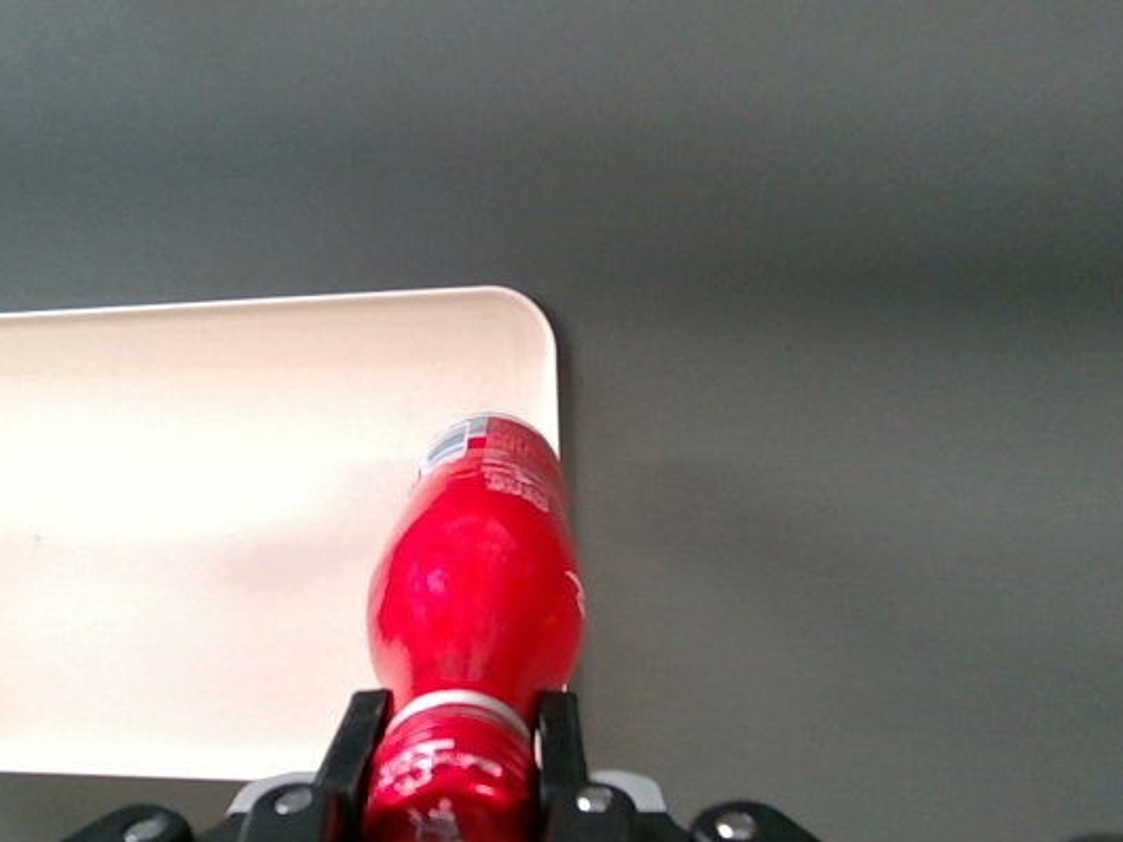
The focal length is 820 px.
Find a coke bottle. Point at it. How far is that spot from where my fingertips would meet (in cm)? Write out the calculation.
Where the fingertips would meet: at (453, 738), depth: about 15.5 cm
Coke bottle: at (476, 584), depth: about 15.5 cm
Ahead = object depth - fingertip depth = 15.5 - 15.5 = 0.0 cm
Right of the fingertips: about 0.5 cm
Down from the fingertips: about -2.9 cm
Straight-line distance = sqrt(ahead^2 + right^2 + down^2) = sqrt(0.0^2 + 0.5^2 + (-2.9)^2) = 2.9 cm
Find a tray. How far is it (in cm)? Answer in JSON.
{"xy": [72, 563], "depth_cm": 45.6}
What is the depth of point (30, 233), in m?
0.447
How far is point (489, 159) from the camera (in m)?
0.414
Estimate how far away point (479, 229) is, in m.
0.417
